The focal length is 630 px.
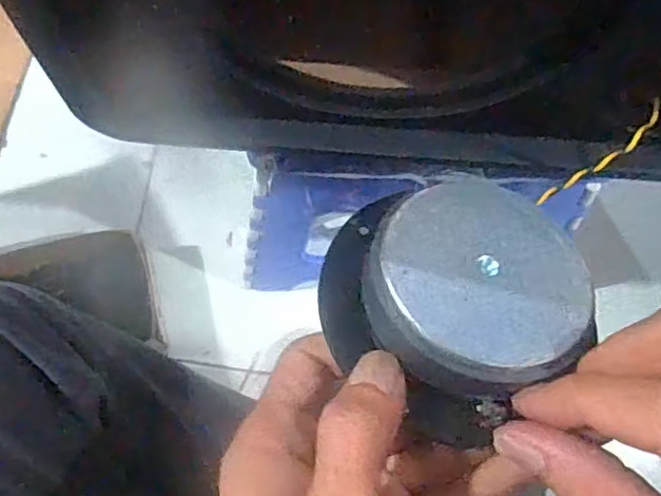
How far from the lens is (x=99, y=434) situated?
12.41 inches

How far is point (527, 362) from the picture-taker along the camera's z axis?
0.593 ft

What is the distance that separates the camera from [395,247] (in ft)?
0.629

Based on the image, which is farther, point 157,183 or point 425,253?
point 157,183

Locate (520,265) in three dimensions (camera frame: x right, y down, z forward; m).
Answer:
(0.058, 0.005, 0.196)

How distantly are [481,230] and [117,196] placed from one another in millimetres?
609

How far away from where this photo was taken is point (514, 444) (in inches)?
6.92

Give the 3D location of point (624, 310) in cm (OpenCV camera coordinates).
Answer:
(32.7, 7.0, 72.6)

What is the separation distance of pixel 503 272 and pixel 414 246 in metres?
0.028

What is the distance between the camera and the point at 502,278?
19.3 cm

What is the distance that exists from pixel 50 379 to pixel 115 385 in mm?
51

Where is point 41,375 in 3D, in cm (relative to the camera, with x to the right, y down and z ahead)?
(-13.7, 6.0, 29.1)

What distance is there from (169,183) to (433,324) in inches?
23.46

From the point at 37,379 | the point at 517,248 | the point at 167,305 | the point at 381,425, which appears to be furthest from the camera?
the point at 167,305

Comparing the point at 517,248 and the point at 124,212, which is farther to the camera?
the point at 124,212

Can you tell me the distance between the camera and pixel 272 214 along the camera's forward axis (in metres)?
0.518

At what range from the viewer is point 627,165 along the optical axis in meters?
0.371

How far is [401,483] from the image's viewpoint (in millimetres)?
200

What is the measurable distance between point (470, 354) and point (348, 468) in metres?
0.047

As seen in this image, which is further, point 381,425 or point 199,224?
point 199,224

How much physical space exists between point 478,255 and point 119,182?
62.5cm

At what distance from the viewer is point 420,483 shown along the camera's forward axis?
0.653 ft

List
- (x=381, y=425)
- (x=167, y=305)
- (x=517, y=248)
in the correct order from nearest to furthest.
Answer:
(x=381, y=425)
(x=517, y=248)
(x=167, y=305)
